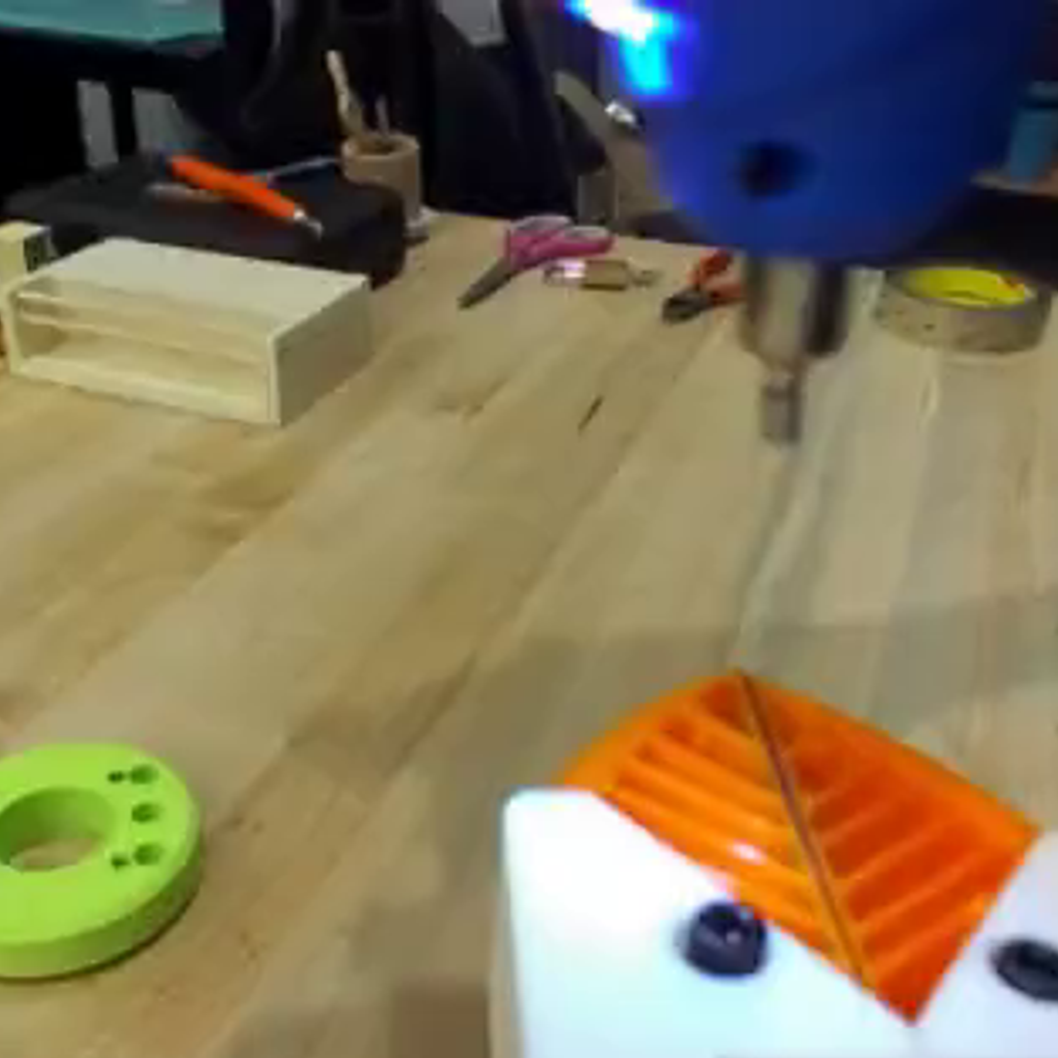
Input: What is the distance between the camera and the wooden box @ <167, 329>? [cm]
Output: It's about 69 centimeters away.
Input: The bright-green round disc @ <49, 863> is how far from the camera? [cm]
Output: About 39 centimeters.
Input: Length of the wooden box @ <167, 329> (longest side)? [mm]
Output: 214 millimeters or so.
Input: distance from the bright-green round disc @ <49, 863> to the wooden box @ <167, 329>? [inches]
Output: About 15 inches apart.
